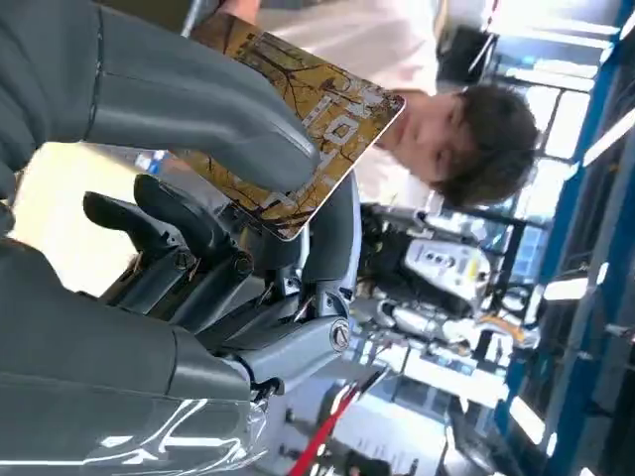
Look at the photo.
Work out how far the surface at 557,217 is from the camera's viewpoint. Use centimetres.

467.7

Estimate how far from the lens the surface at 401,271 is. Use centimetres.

205.3

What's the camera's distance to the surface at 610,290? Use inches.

139.8

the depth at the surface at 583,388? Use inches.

143.9

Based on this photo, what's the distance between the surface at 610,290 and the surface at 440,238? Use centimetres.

235.3

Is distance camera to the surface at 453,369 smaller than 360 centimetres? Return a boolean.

false

